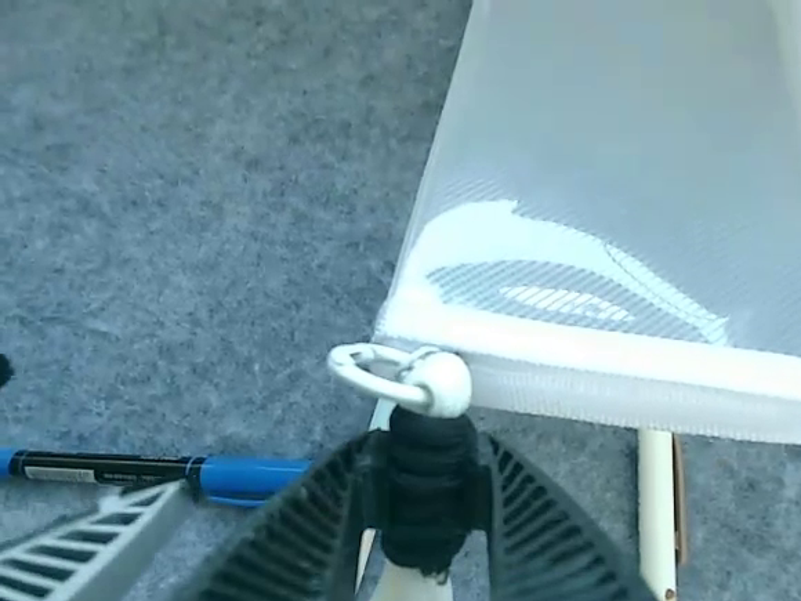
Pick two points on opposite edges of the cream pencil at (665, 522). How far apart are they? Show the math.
Actual span ≈ 1.5 cm
Edge pixels: (638, 522), (684, 522)
Span in the image = 684 - 638 = 46 px
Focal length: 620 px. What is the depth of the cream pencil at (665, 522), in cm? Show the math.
Distance = focal length · actual span / span in the image = 620 · 1.5 / 46 = 20.2 cm
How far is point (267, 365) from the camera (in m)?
0.234
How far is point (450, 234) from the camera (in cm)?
16.1
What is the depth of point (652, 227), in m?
0.176
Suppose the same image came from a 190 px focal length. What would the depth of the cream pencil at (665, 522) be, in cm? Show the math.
Distance = focal length · actual span / span in the image = 190 · 1.5 / 46 = 6.2 cm
